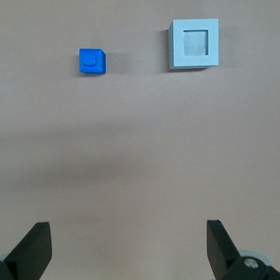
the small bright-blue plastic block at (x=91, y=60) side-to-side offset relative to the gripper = Left: 102 mm.
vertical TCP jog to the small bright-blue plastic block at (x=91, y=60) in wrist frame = Up: 140 mm.
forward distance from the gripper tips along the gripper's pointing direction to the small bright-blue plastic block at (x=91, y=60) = 380 mm.
